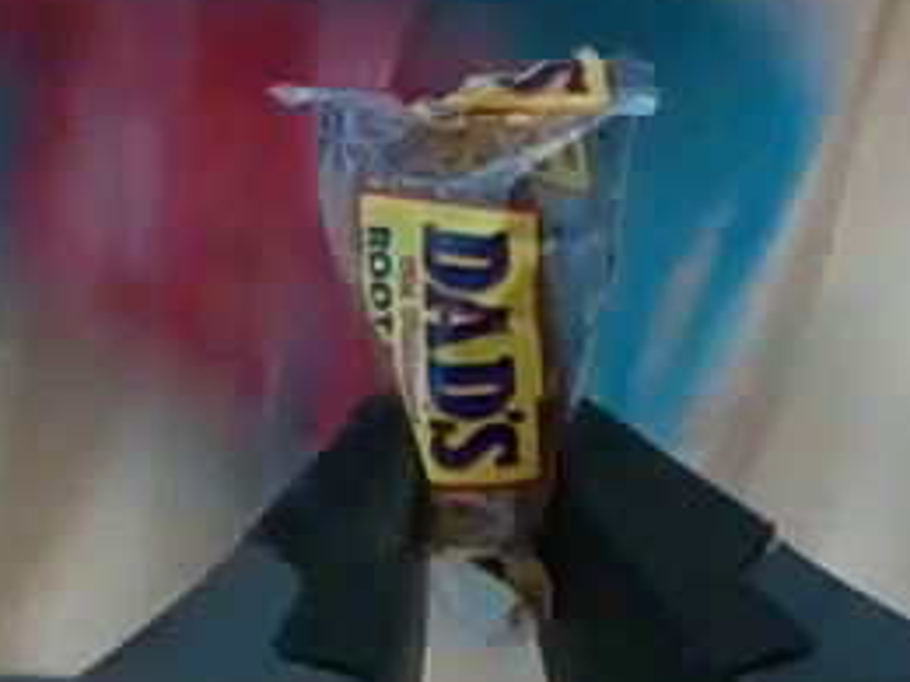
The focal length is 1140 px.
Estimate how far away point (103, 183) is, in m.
0.274
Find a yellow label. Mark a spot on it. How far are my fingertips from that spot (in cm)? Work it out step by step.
Where the fingertips would meet: at (486, 448), depth ≈ 11.0 cm
Yellow label: at (449, 257), depth ≈ 8.2 cm
Forward = object depth − fingertip depth = 8.2 − 11.0 = -2.8 cm
Right of the fingertips ≈ -0.5 cm
Down from the fingertips ≈ -1.9 cm
Total distance = √(forward² + right² + down²) = √((-2.8)² + (-0.5)² + (-1.9)²) = 3.4 cm
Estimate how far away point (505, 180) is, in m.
0.084
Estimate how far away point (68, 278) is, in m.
0.267
